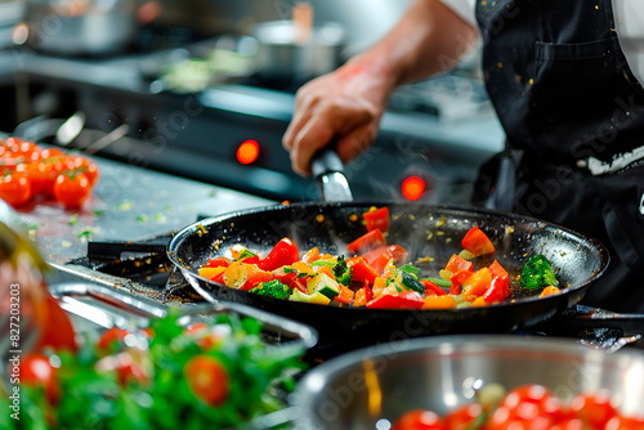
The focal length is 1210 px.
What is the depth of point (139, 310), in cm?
70.2
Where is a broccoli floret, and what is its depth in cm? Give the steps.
Location: (537, 273)
Endpoints: (519, 281), (551, 268)
Span in pixels = √((551 - 519)² + (281 - 268)²) = 35 px
Physical span ≈ 2.6 cm
Distance = focal length × physical span / span in pixels = 1210 × 2.6 / 35 = 89.9 cm
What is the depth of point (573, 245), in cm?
91.1
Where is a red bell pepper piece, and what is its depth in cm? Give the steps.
Location: (397, 300)
Endpoints: (367, 303), (421, 299)
Span in pixels = √((421 - 367)² + (303 - 299)²) = 54 px
Physical span ≈ 3.6 cm
Distance = focal length × physical span / span in pixels = 1210 × 3.6 / 54 = 80.7 cm
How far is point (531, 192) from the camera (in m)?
1.108
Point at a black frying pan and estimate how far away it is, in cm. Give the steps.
Location: (419, 241)
Endpoints: (168, 249), (600, 272)
Span in pixels = √((600 - 168)² + (272 - 249)²) = 433 px
Physical span ≈ 34.0 cm
Distance = focal length × physical span / span in pixels = 1210 × 34.0 / 433 = 95.0 cm
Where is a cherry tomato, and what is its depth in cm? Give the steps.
Location: (40, 375)
Endpoints: (25, 355), (58, 398)
Span in pixels = √((58 - 25)² + (398 - 355)²) = 54 px
Physical span ≈ 2.8 cm
Distance = focal length × physical span / span in pixels = 1210 × 2.8 / 54 = 62.7 cm
